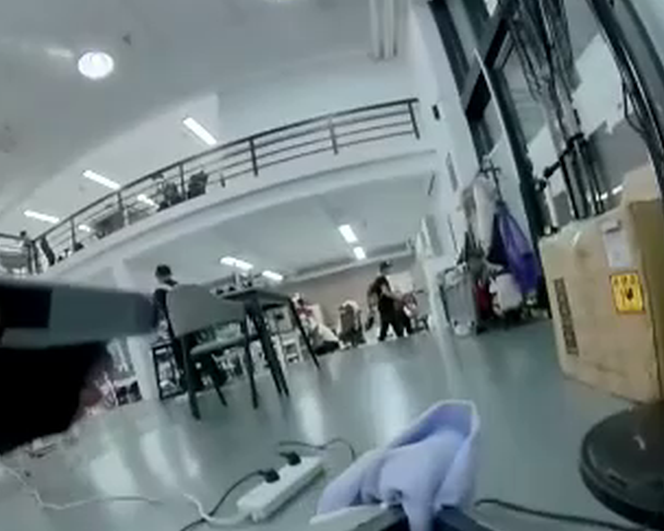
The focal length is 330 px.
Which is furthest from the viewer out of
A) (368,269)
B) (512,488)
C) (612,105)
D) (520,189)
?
(368,269)

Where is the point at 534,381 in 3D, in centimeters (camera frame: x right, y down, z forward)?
(71.6, 39.7, 97.8)

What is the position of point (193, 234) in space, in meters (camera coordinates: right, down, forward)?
(-2.338, -0.560, 5.779)

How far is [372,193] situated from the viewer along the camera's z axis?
5759 millimetres

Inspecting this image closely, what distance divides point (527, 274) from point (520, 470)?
2452 mm

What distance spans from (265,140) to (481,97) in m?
3.498

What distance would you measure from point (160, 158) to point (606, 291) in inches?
272.62

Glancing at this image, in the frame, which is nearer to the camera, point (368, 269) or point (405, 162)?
point (405, 162)

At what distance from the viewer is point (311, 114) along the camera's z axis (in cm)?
574.0

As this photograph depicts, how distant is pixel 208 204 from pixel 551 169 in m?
5.245

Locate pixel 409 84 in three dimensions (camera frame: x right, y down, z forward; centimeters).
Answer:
(119.1, -321.5, 559.2)

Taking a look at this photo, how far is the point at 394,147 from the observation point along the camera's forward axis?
17.315ft

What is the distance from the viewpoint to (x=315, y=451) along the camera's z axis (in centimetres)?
91.7

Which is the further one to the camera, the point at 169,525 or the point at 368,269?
the point at 368,269

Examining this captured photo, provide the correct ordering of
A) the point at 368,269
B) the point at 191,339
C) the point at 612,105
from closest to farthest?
1. the point at 612,105
2. the point at 191,339
3. the point at 368,269

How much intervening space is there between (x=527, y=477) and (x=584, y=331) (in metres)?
0.539

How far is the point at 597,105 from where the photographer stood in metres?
1.573

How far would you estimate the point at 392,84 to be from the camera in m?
5.640

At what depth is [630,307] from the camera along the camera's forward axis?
21.41 inches

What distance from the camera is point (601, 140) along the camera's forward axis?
1.607m

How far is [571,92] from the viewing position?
5.959ft

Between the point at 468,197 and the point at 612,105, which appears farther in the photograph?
the point at 468,197

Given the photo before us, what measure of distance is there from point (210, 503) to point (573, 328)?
3.762 feet
